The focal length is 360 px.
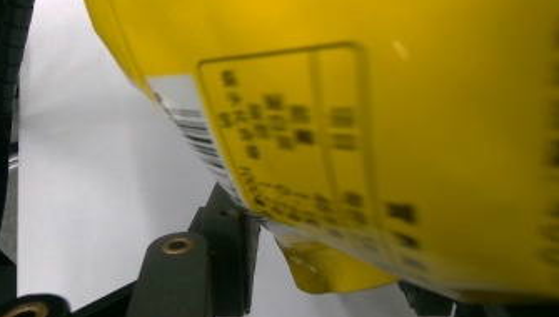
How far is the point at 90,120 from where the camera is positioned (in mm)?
209

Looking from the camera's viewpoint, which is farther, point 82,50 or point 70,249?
point 82,50

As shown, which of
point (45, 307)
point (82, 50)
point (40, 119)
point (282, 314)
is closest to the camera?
point (45, 307)

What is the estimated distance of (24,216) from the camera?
0.177 metres

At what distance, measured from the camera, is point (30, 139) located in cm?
20.7

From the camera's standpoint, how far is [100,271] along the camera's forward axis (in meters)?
0.153

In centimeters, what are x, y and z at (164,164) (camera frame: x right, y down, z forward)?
(-5.7, 0.3, 18.2)

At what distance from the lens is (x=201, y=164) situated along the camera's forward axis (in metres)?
0.178

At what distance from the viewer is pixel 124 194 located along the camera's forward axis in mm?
175

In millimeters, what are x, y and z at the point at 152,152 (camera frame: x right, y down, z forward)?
(-65, -3, 188)

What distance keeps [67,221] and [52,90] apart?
102mm

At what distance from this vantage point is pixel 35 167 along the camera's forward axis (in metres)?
0.195

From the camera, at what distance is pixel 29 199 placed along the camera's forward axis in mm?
182

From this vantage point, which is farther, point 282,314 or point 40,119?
point 40,119

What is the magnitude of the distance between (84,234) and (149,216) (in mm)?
30

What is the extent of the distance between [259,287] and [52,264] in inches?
3.68
